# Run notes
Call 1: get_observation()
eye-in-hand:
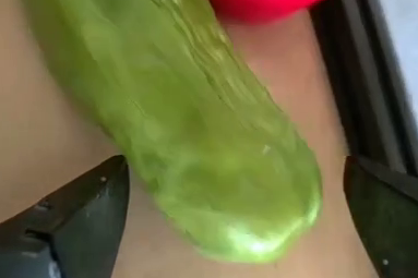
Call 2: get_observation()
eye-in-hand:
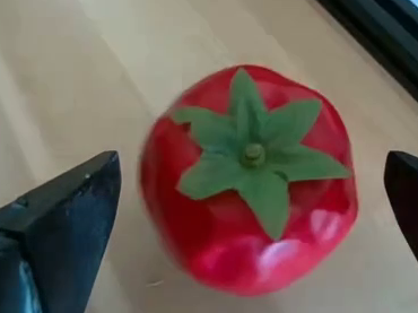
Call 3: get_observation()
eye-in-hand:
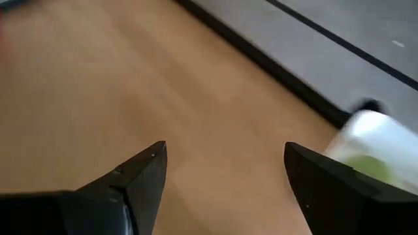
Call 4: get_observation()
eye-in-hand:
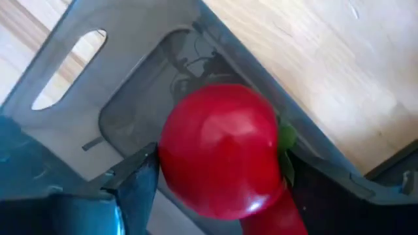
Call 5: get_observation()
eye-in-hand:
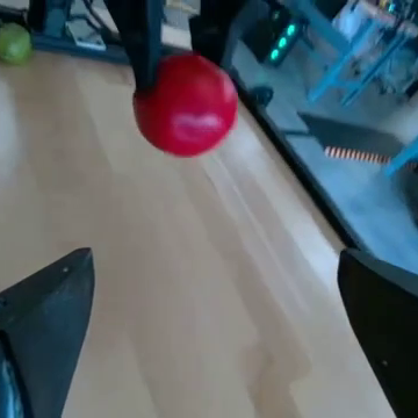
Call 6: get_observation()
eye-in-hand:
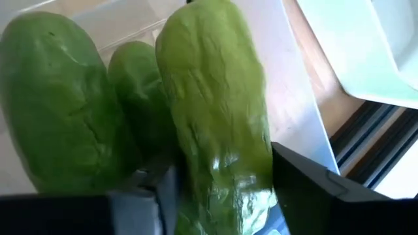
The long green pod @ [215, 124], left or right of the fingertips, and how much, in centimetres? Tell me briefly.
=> 0.8 cm left, roughly.
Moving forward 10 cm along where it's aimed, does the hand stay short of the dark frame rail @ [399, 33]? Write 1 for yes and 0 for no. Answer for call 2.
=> 0
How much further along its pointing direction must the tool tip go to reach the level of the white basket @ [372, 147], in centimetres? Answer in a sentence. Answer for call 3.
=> I'd say 13.3 cm.
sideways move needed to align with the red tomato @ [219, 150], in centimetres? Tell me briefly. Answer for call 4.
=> About 0.6 cm left, I think.
